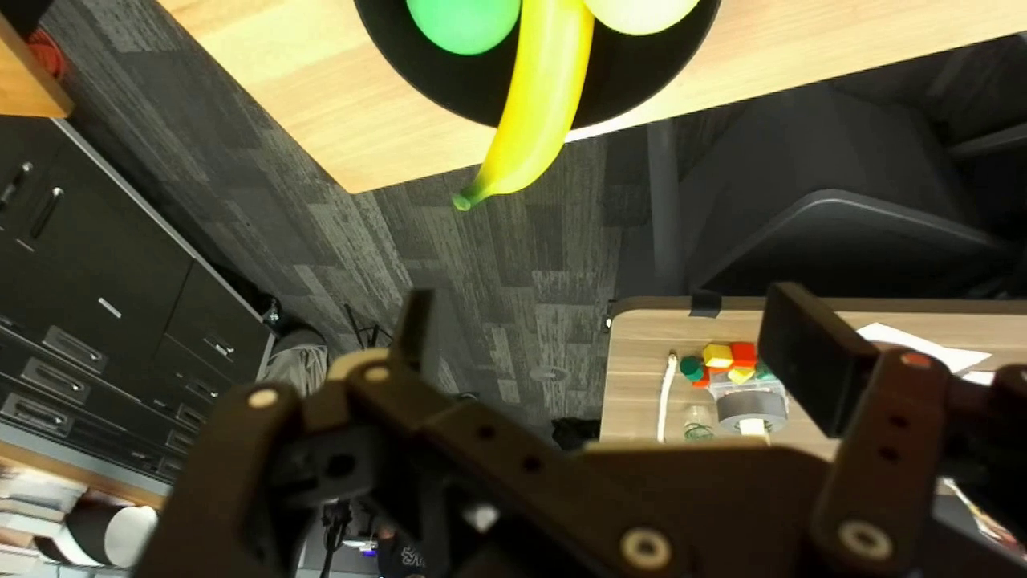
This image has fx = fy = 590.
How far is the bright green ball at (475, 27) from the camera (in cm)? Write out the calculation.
Real size ≈ 4.8 cm
Endpoints: (419, 27), (513, 27)
Size in pixels = 513 - 419 = 94 px
Distance = focal length × real size / size in pixels = 590 × 4.8 / 94 = 30.1 cm
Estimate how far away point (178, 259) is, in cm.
198.3
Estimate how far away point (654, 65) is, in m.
0.310
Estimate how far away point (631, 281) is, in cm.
186.8
